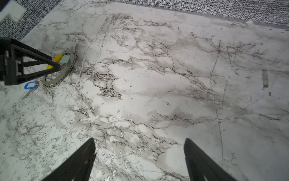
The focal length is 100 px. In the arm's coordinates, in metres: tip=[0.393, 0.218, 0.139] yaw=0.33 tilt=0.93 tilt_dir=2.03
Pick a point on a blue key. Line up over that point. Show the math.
Blue key: pixel (28, 85)
Going straight down, the gripper lands at: (149, 142)
Offset right in the image ≈ -0.376 m
Offset up in the image ≈ 0.153 m
Image right, in the arm's axes = (cos(yaw), sin(yaw)) = (cos(0.33), sin(0.33)) = (0.946, 0.324)
Image up, in the arm's axes = (-sin(yaw), cos(yaw)) = (-0.324, 0.946)
Move = offset right × image right + offset up × image up = -0.376 × (0.946, 0.324) + 0.153 × (-0.324, 0.946) = (-0.405, 0.023) m
Target = tip + move = (0.393, 0.218) + (-0.405, 0.023) = (-0.012, 0.241) m
Distance to move = √((-0.405)² + 0.023²) = 0.406 m
Lined up already (within 0.02 m)? 0.406 ≥ 0.02, so no
